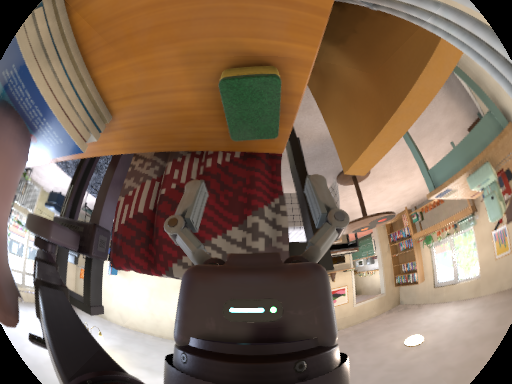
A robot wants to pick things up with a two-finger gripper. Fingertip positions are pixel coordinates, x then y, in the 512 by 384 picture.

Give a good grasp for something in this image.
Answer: [[218, 104], [286, 100]]

